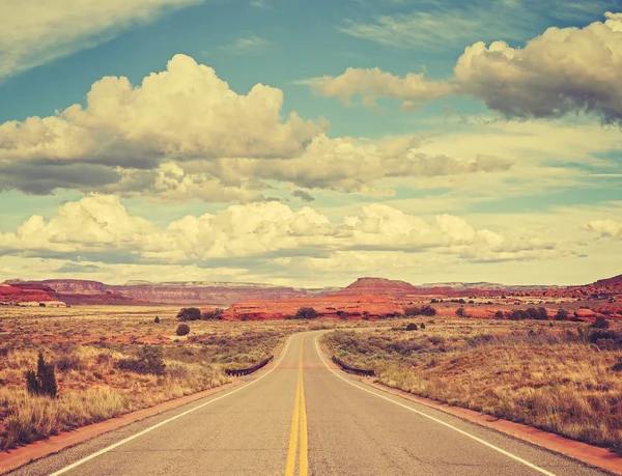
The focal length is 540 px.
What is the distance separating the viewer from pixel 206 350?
172 ft

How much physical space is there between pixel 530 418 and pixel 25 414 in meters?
12.7

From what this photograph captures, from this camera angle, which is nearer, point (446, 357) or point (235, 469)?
point (235, 469)

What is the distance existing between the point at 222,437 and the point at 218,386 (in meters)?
16.2

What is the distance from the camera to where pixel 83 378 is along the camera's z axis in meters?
22.7

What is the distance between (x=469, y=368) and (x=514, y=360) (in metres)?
2.14

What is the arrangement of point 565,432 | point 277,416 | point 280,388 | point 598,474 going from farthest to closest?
point 280,388 > point 277,416 > point 565,432 > point 598,474

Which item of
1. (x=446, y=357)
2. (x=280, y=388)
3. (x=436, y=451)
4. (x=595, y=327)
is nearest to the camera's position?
(x=436, y=451)

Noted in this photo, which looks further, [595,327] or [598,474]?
[595,327]

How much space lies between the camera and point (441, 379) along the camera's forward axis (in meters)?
25.0

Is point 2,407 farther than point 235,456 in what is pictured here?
Yes

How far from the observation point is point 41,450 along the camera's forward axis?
1094cm

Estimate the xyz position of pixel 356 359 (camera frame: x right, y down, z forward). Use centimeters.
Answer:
(394, 1060, 4759)

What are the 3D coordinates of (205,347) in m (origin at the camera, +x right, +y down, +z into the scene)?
(-10.53, 10.99, 54.47)

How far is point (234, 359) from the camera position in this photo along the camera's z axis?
152 ft

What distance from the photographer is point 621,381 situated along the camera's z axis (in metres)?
15.8

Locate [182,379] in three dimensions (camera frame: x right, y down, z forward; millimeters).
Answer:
(-6143, 6765, 26125)

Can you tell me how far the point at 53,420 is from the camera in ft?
43.0

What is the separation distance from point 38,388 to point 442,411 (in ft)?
40.9

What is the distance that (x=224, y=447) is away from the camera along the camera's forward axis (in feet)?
34.7

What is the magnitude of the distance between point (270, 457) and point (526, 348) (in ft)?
69.3

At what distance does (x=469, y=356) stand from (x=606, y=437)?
1768 centimetres

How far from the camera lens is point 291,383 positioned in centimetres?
2852
